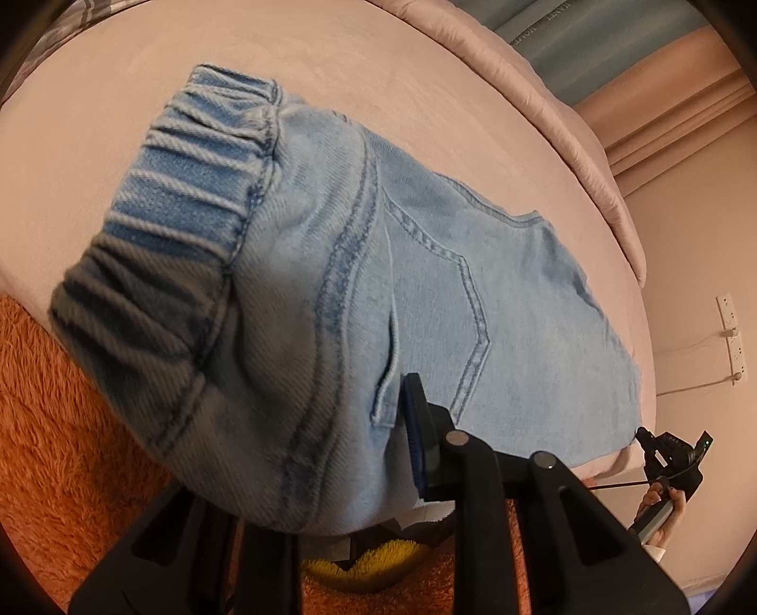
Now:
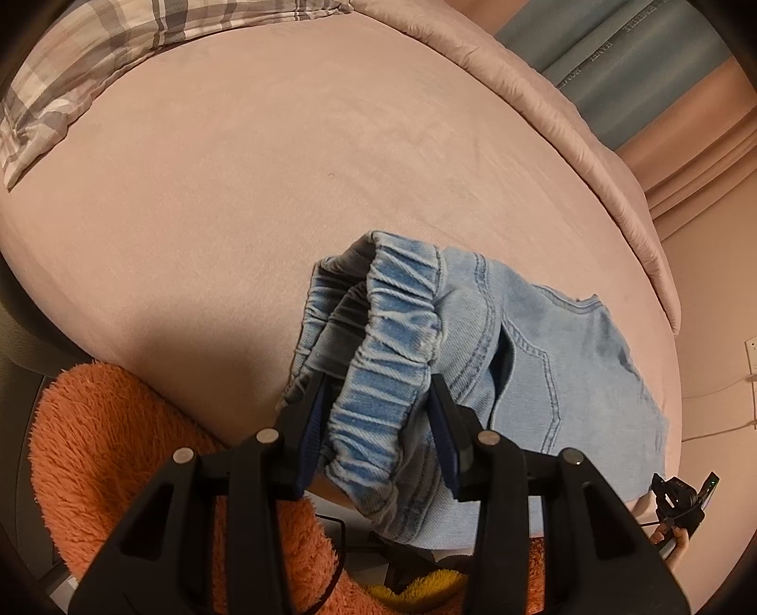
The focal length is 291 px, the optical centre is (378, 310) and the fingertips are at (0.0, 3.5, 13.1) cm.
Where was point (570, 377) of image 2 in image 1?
[502, 293]
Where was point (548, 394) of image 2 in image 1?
[469, 306]
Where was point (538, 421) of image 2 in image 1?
[453, 340]
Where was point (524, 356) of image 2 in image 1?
[428, 256]
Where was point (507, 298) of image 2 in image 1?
[383, 174]
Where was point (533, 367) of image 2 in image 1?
[443, 270]
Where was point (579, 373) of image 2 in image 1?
[518, 294]
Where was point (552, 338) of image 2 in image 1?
[472, 244]
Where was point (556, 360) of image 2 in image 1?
[479, 268]
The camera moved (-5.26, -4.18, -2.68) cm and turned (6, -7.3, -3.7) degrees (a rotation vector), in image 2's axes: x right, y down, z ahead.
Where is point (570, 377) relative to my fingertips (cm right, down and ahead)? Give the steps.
Match in image 1: (502, 293)
Lens distortion: too large to triangulate
Depth by eye ≈ 20.1 cm
Right of the camera ≈ 16.2 cm
Down from the camera ≈ 5.7 cm
From the fingertips = (right, down, depth) - fingertips = (16.2, 5.7, 20.1) - (0.0, 3.5, 13.1) = (16.2, 2.2, 7.0) cm
Between the fingers? no
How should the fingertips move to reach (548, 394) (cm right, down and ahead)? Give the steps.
Match in image 1: (469, 306)
Lens distortion: too large to triangulate
Depth by eye ≈ 17.9 cm
Right of the camera ≈ 12.4 cm
Down from the camera ≈ 6.1 cm
From the fingertips = (right, down, depth) - fingertips = (12.4, 6.1, 17.9) - (0.0, 3.5, 13.1) = (12.4, 2.6, 4.8) cm
Between the fingers? no
